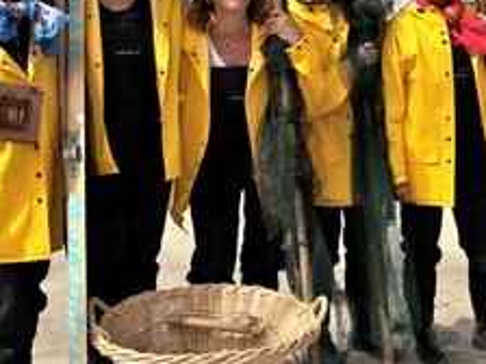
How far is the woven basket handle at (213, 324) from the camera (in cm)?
331.6
